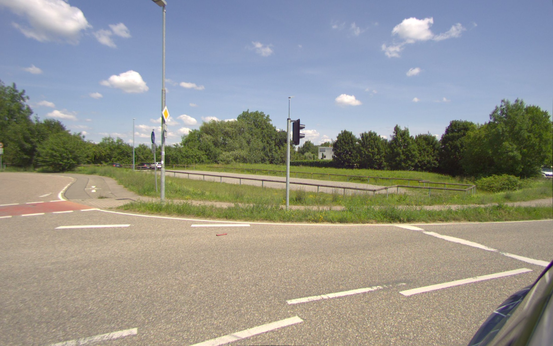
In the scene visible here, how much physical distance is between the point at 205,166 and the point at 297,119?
6041cm

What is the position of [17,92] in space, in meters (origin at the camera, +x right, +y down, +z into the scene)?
(-43.92, -12.80, 49.19)

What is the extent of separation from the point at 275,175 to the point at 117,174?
97.0 ft

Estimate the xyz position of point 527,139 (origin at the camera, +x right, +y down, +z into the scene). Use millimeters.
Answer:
(31971, -3619, 35908)

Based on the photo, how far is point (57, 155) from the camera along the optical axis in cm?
3039

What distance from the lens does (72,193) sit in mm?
13436

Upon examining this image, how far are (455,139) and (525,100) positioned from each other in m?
20.8

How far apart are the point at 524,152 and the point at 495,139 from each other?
3.18 metres

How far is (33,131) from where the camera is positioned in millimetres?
32039

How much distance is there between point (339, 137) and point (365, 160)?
1262 centimetres

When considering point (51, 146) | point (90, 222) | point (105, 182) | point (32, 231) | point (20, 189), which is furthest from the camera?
point (51, 146)

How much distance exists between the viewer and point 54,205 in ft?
32.1

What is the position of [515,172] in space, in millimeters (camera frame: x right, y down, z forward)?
(29086, 343, 34267)

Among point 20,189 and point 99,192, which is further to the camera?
point 20,189

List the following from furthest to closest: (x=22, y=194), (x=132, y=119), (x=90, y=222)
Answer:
(x=132, y=119)
(x=22, y=194)
(x=90, y=222)

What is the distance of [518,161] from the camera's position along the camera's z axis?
33492 mm

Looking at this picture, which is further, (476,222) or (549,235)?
(476,222)

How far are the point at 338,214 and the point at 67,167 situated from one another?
3394 cm

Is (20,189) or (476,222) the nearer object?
(476,222)

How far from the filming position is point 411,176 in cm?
4052

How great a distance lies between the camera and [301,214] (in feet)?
27.6

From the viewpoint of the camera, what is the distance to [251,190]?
25.1 m

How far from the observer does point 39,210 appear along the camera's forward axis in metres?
8.84
